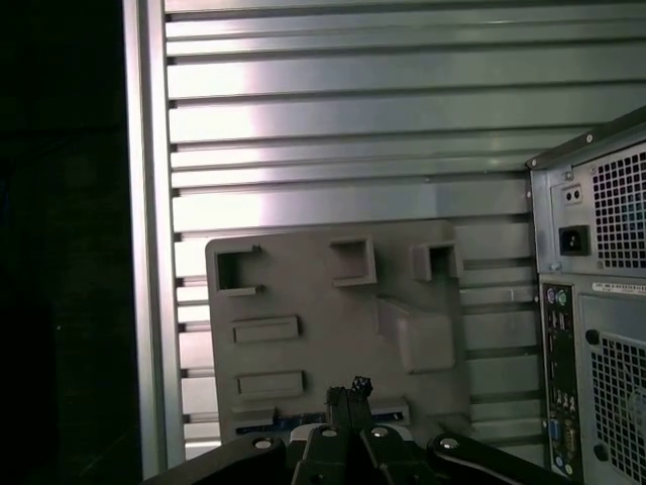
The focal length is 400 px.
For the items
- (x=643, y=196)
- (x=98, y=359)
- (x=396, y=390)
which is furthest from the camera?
(x=98, y=359)

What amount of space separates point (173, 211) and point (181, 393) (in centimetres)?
15.9

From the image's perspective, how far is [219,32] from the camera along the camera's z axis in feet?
1.17

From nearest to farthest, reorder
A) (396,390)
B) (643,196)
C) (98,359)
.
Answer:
(643,196)
(396,390)
(98,359)

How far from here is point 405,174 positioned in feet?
1.17

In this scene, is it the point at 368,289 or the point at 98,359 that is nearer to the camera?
the point at 368,289

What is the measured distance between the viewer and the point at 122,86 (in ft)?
3.78

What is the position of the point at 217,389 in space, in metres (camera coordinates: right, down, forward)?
(-0.090, 0.122, 0.339)

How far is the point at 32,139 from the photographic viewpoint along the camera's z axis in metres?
1.14

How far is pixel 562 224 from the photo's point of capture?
331mm

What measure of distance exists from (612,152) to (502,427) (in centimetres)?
24.3

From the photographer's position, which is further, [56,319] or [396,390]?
[56,319]

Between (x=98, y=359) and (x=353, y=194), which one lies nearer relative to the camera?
(x=353, y=194)

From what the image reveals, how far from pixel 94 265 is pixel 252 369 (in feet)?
3.32

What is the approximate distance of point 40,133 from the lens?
112.9 cm

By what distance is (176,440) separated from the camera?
0.34 m

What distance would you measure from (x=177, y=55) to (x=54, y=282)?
1.06 m

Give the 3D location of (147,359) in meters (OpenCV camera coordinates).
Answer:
(-0.152, 0.098, 0.345)

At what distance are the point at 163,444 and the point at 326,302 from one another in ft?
0.62

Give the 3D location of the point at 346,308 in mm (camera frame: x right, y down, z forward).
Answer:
(20, 53, 345)

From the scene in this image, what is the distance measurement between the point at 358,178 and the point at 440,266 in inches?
4.11

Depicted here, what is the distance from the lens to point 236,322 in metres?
0.33

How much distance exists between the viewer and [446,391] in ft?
1.13
